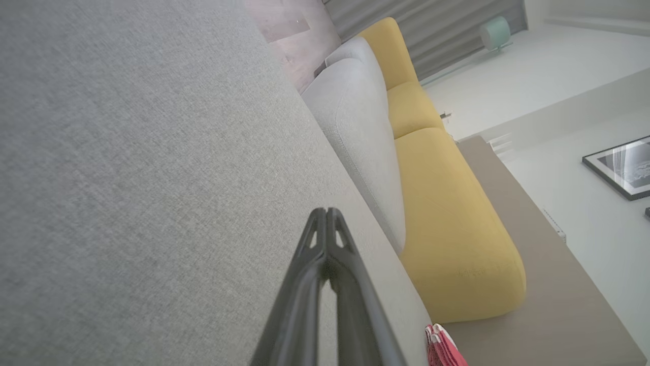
I'd like to know which is nearer the camera: the garment @ (444, 348) or the surface at (303, 69).
Answer:
In the depth comparison of the garment @ (444, 348) and the surface at (303, 69), the closer one is the garment @ (444, 348).
Of the two, the surface at (82, 75) and the surface at (388, 63), which is closest to the camera?
Answer:
When the surface at (82, 75) and the surface at (388, 63) are compared by distance to the camera, the closer is the surface at (82, 75).
Compare the depth of the surface at (318, 17) and the surface at (132, 74). Which is farther?
Answer:
Looking at the surface at (318, 17) and the surface at (132, 74), the one further back is the surface at (318, 17).
Tell me which of the surface at (129, 178) and the surface at (375, 61) is more distant from the lens.
Answer:
When the surface at (129, 178) and the surface at (375, 61) are compared by camera distance, the farther is the surface at (375, 61).
Find the real distance, not the image one, between the surface at (132, 74) and the garment @ (444, 348).
Answer:
Measured in 3D, the distance from the surface at (132, 74) to the garment @ (444, 348) is 62.6 centimetres.
